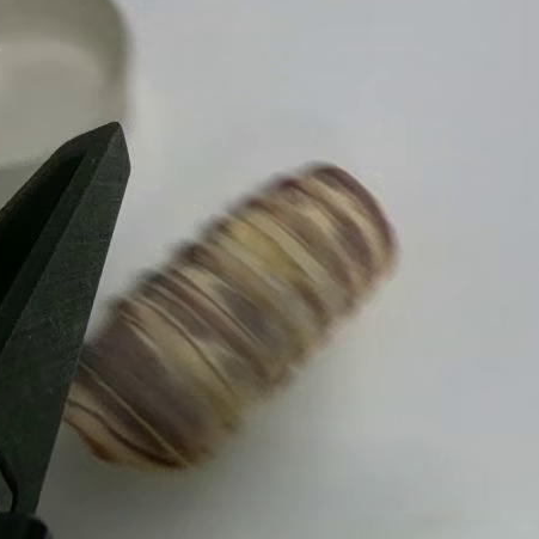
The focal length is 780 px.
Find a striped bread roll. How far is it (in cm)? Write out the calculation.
Location: (216, 326)
Edge pixels: (91, 448), (361, 186)
Span in pixels = sqrt((361 - 91)^2 + (448 - 186)^2) = 376 px
True span ≈ 14.8 cm
Depth = focal length * true span / span in pixels = 780 * 14.8 / 376 = 30.7 cm
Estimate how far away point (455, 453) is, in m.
0.325
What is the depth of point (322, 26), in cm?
43.9
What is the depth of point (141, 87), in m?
0.396
